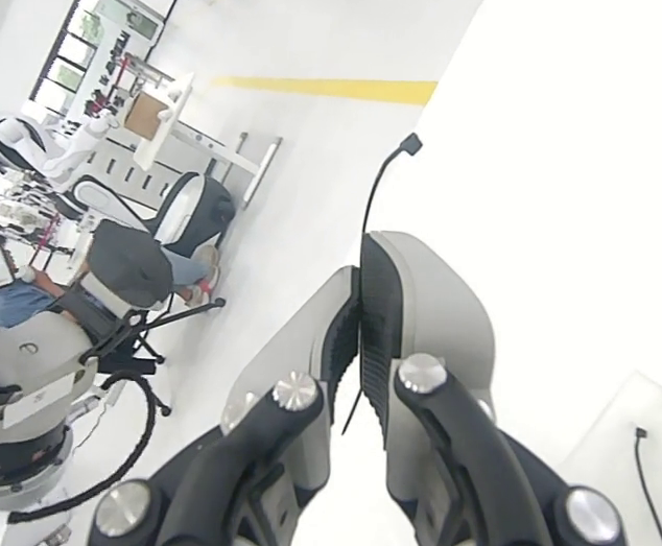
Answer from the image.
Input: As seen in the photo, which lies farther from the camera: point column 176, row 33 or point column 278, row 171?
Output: point column 176, row 33
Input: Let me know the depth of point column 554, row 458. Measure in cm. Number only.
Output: 26.2
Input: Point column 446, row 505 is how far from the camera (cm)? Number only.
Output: 7.8
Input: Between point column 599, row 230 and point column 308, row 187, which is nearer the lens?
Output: point column 599, row 230
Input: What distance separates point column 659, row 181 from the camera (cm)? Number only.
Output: 26.8
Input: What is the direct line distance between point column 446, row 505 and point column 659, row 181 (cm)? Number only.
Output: 27.8
